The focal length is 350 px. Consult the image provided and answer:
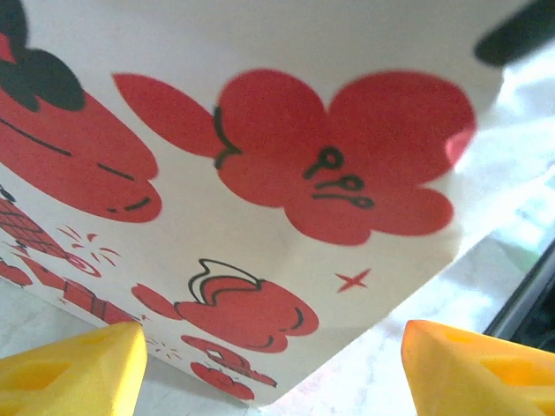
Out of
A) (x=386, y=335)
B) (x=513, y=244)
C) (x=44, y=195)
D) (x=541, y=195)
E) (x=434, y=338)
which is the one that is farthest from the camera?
(x=541, y=195)

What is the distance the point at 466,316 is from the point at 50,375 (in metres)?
0.297

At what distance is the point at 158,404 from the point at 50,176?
6.53 inches

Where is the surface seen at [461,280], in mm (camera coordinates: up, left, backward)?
(-63, -160, -303)

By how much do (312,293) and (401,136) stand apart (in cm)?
5.1

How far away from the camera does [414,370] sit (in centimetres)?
8.7

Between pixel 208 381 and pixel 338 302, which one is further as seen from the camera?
pixel 208 381

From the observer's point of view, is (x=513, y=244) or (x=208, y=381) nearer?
(x=208, y=381)

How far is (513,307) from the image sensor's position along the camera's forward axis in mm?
298

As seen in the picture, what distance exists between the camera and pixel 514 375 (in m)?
0.071

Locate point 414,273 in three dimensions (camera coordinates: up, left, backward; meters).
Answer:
(-0.014, -0.028, -0.072)

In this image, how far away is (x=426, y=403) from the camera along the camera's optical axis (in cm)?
8.1

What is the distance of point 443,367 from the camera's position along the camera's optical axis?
0.073 metres

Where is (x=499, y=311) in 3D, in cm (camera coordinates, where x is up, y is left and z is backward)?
(-8.7, -18.7, -29.2)

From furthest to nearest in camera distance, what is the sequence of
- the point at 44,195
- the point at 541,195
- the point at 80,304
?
the point at 541,195 → the point at 80,304 → the point at 44,195

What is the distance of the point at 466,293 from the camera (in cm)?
29.5

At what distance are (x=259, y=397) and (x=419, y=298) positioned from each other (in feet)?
0.522

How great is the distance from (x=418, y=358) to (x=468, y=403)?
0.020 meters

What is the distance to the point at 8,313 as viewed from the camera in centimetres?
21.3

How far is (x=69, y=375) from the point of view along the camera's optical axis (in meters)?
0.063

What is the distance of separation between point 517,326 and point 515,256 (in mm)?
77

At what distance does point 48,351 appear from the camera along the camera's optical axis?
0.239ft
